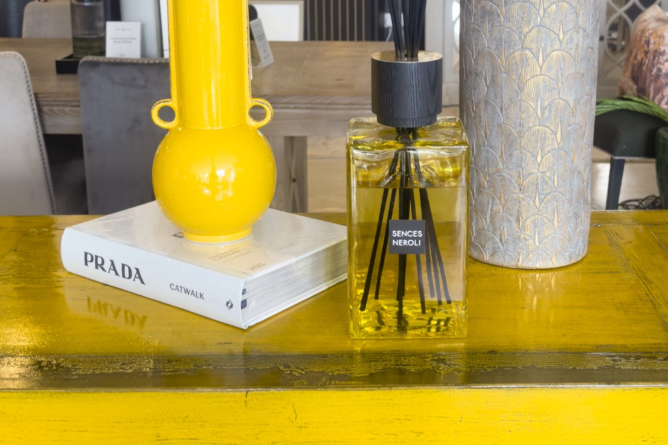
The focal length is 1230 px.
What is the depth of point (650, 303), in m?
1.317
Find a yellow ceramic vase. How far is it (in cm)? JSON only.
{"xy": [210, 78], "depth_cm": 131.6}
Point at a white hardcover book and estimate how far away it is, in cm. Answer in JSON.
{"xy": [210, 269], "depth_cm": 125.8}
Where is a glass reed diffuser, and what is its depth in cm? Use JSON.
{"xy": [404, 88], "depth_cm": 123.5}
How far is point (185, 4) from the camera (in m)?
1.305
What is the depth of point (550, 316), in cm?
128.2
